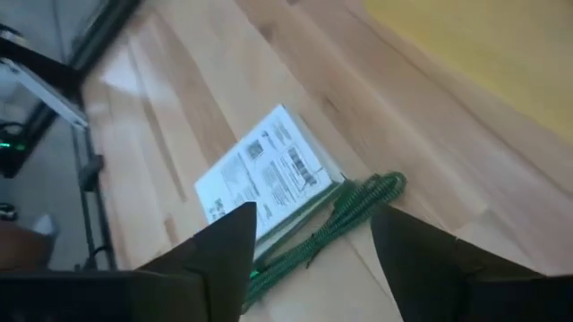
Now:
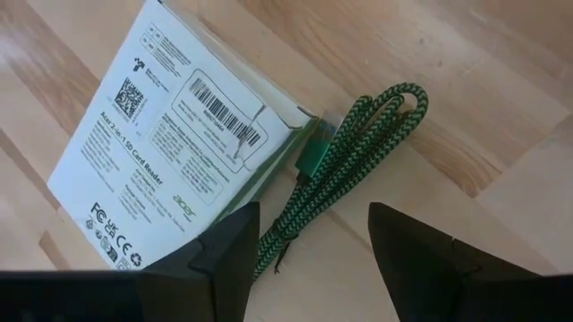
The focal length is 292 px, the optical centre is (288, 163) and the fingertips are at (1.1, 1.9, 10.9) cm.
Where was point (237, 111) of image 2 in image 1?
[308, 167]
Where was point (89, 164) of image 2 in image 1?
[222, 178]
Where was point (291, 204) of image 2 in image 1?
[325, 226]
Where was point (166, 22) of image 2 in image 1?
[284, 118]
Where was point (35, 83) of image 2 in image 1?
[195, 125]
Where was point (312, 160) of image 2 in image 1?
[341, 203]
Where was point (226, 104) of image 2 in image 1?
[303, 162]
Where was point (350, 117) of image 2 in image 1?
[366, 184]
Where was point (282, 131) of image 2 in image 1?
[328, 182]
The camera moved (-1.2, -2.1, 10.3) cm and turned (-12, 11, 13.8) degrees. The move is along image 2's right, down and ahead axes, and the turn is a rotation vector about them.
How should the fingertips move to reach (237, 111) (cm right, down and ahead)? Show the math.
Match in image 1: (308, 167)
Lens distortion: small
Without the rotation = (308, 167) rotated by (12, -11, -13.8) degrees = (245, 107)
Disparity in x = 245 − 237 = 8 px, too small to triangulate
Estimated depth ≈ 10.9 cm
Right of the camera = (x − centre x) × depth / focal length = (237 − 288) × 10.9 / 292 = -1.9 cm
Down from the camera = (y − centre y) × depth / focal length = (111 − 163) × 10.9 / 292 = -1.9 cm
From the fingertips = (right, down, depth) − fingertips = (-1.9, -1.9, 10.9) − (1.1, 1.9, 10.9) = (-3.0, -3.8, 0.0) cm
Would closing now pinch that exact spot? no
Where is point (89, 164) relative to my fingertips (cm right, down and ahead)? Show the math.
Match in image 1: (222, 178)
Lens distortion: small
Without the rotation = (222, 178) rotated by (12, -11, -13.8) degrees = (158, 139)
Disparity in x = 158 − 89 = 69 px
Pixels from centre = 158 − 288 = -130 px
Depth = (focal length × move right − pixels from centre × move ahead) / disparity = (292 × (-1.2) − (-130) × 10.3) / 69 = (-350.4 − (-1339)) / 69 = 988.6 / 69 = 14.3 cm
Right of the camera ≈ -9.9 cm
Down from the camera ≈ 0.0 cm
From the fingertips = (right, down, depth) − fingertips = (-9.9, 0.0, 14.3) − (1.1, 1.9, 10.9) = (-11.0, -1.9, 3.4) cm
Would closing now pinch that exact spot? no
